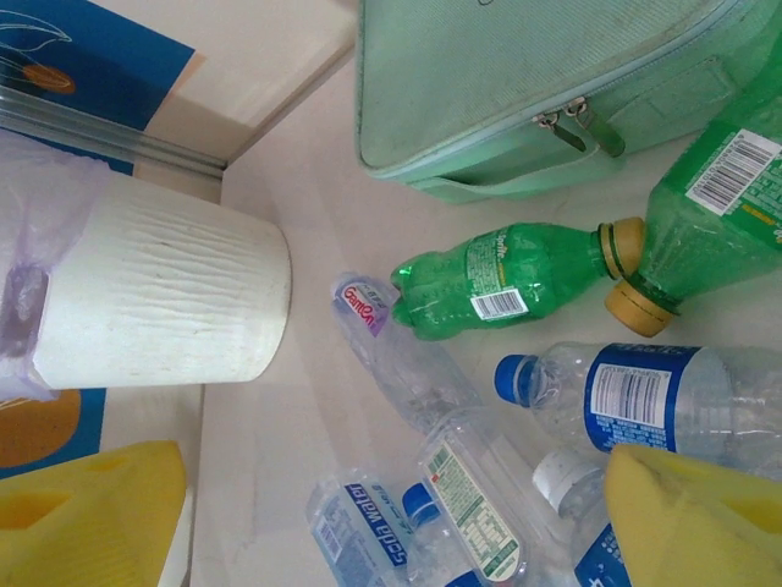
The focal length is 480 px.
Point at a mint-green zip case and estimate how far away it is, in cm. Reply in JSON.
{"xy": [490, 98], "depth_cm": 25.7}
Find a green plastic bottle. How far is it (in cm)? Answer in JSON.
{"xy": [515, 274], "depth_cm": 26.9}
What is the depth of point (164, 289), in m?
0.48
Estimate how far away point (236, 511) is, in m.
0.61
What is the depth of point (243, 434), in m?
0.63
